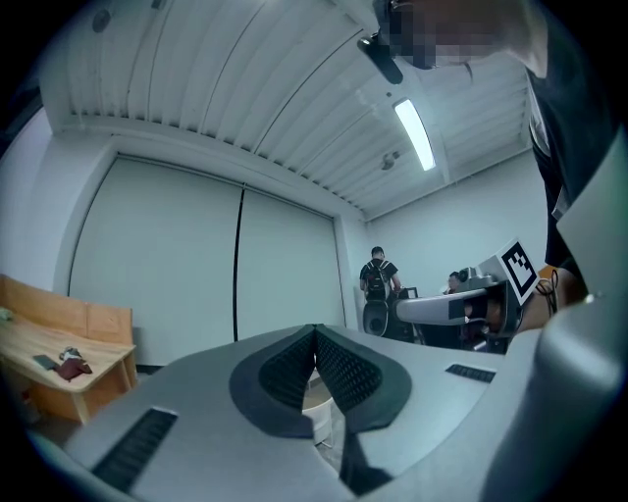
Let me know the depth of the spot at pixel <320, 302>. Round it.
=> 83in
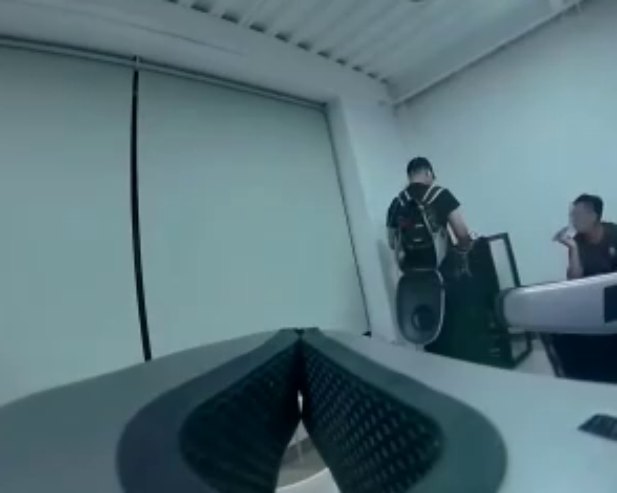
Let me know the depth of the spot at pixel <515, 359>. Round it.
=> 90in
